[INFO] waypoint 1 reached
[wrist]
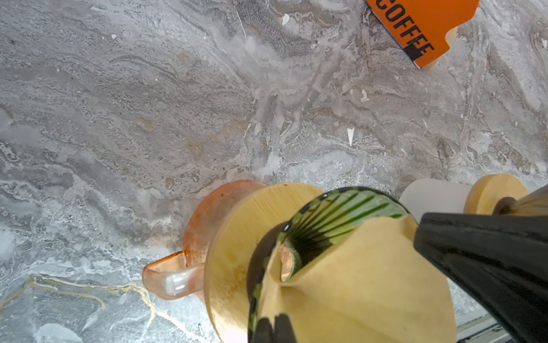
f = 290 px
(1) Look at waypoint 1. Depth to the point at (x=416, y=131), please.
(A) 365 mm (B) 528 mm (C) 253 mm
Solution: A
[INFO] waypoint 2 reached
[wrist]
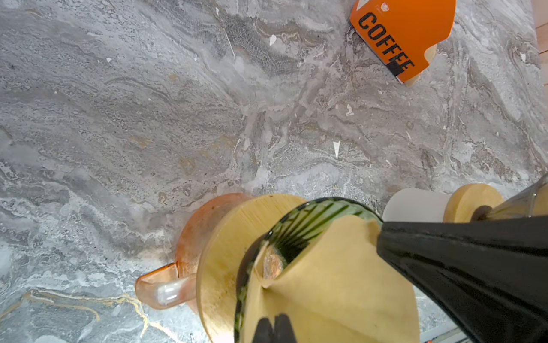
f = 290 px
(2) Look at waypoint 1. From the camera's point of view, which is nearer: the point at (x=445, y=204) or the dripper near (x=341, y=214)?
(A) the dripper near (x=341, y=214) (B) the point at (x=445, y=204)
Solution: A
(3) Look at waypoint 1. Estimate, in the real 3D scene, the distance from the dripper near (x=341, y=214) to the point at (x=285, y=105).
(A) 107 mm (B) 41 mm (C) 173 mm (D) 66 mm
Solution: C
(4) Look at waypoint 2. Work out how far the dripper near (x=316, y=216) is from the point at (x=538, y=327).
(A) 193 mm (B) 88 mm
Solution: B
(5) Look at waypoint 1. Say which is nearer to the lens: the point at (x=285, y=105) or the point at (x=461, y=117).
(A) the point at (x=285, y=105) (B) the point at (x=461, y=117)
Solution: A
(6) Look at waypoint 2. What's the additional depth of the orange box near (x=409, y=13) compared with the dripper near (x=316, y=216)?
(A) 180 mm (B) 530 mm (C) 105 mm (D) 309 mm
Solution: A
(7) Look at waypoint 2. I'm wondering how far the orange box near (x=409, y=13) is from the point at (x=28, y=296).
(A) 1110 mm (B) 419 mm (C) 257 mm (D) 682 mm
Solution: B
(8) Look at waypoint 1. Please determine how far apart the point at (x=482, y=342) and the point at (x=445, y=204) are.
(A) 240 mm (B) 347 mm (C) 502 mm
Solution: A
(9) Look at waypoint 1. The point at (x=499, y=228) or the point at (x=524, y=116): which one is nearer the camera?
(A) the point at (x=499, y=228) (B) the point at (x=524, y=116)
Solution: A
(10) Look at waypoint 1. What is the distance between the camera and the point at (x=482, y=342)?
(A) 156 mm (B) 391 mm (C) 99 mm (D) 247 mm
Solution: B
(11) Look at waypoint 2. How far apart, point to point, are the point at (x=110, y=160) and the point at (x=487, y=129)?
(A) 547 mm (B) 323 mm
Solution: A
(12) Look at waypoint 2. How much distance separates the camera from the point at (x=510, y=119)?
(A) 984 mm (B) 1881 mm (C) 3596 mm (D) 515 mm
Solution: D
